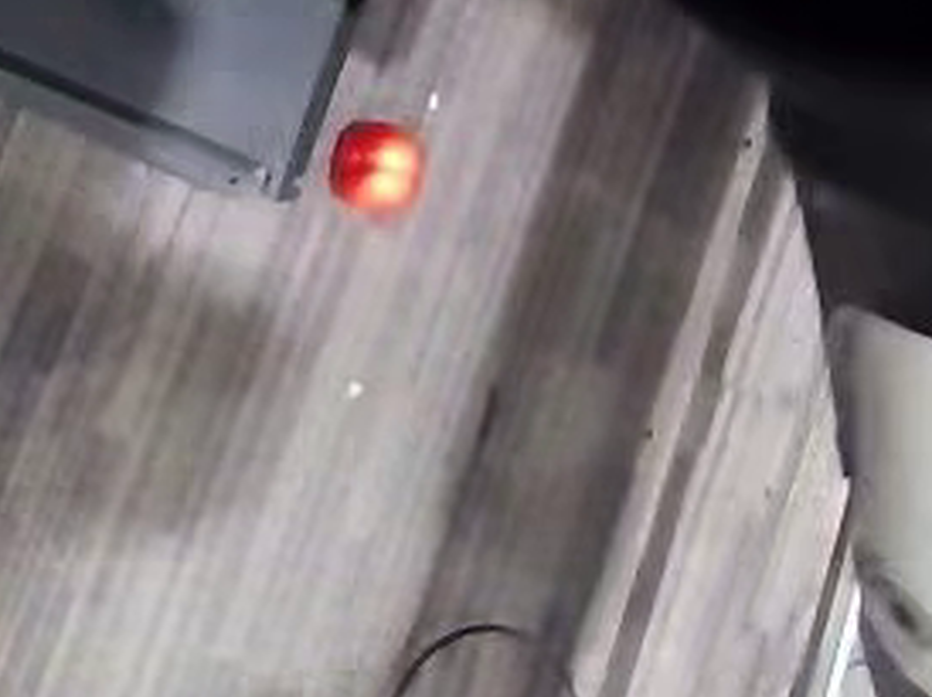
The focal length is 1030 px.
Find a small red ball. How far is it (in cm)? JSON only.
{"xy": [375, 168], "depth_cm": 64.9}
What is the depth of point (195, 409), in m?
0.66
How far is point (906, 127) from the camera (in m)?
0.07
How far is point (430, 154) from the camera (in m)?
0.73
